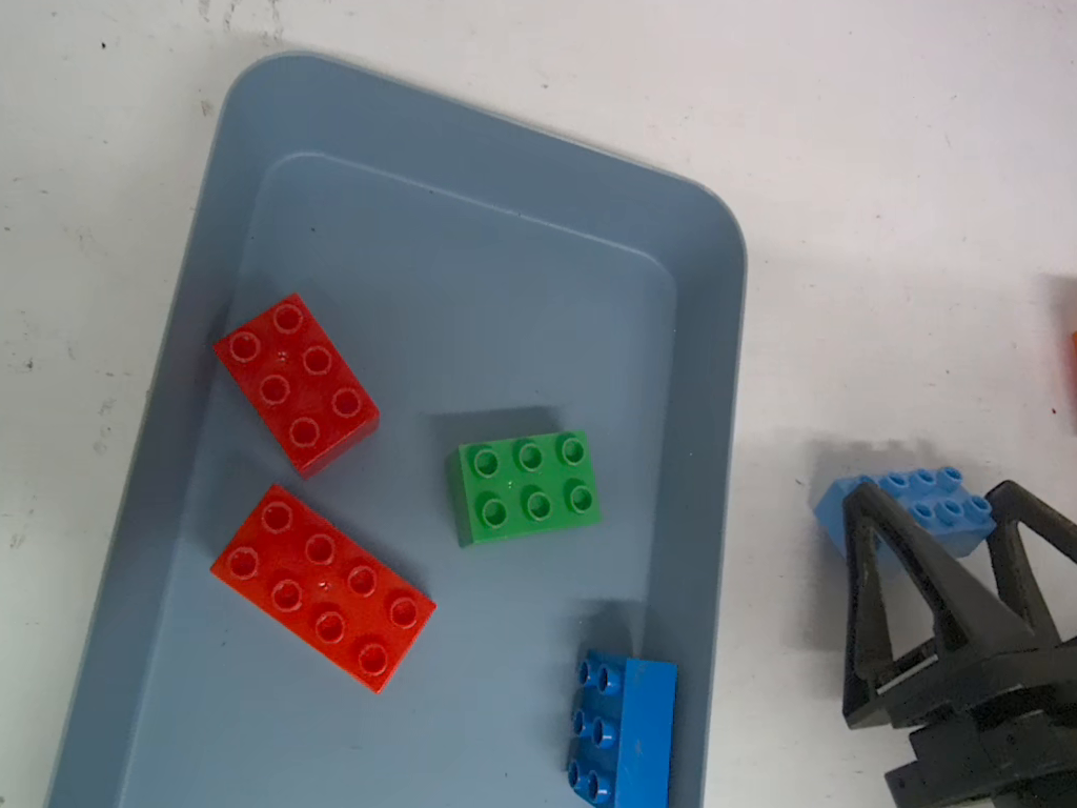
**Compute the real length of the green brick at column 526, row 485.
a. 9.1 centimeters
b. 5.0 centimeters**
b

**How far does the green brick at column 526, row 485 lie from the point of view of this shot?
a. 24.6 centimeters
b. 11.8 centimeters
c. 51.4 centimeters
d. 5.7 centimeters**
a

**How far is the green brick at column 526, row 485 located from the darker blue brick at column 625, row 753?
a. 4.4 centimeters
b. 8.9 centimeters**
b

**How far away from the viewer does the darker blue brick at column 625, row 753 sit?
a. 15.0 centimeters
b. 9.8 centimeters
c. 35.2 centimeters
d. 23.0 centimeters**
d

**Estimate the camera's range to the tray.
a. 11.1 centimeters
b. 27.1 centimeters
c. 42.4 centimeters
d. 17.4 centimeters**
b

